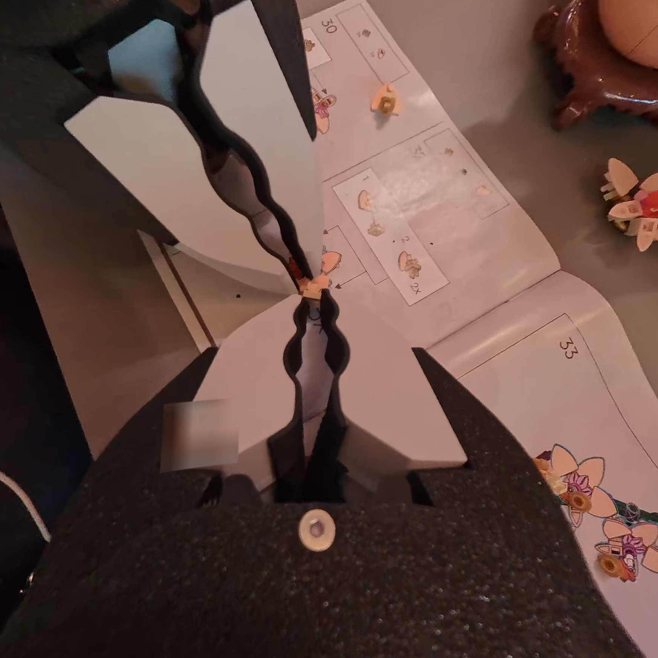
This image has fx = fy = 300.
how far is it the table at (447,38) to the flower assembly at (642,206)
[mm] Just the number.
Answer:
142
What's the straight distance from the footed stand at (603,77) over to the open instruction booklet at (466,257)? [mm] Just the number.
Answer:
108
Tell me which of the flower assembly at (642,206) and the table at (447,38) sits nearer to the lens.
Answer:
flower assembly
